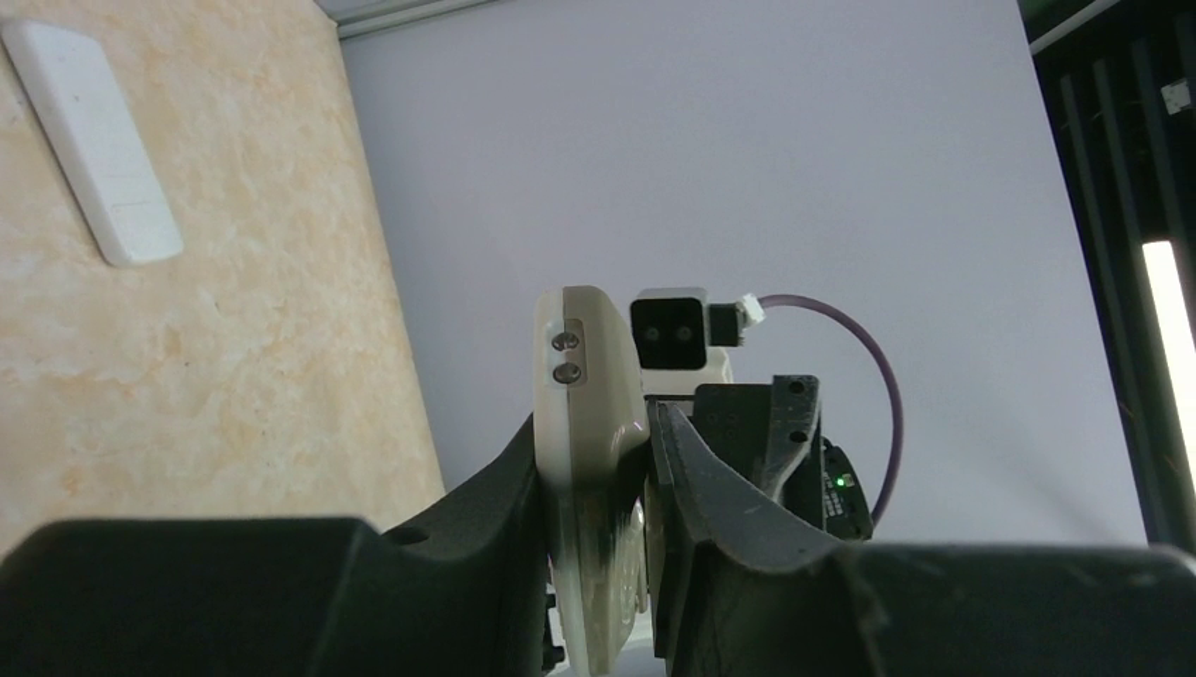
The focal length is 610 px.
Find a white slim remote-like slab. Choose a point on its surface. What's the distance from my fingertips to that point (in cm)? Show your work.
Where the fingertips would meet: at (608, 418), depth ≈ 14.9 cm
White slim remote-like slab: at (68, 78), depth ≈ 33.4 cm
Ahead = object depth - fingertip depth = 33.4 - 14.9 = 18.5 cm
Right of the fingertips ≈ -29.9 cm
Down from the fingertips ≈ -16.3 cm
Straight-line distance = sqrt(ahead^2 + right^2 + down^2) = sqrt(18.5^2 + (-29.9)^2 + (-16.3)^2) = 38.8 cm
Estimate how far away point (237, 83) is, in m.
0.537
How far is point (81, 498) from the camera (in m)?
0.303
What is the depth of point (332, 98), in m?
0.745
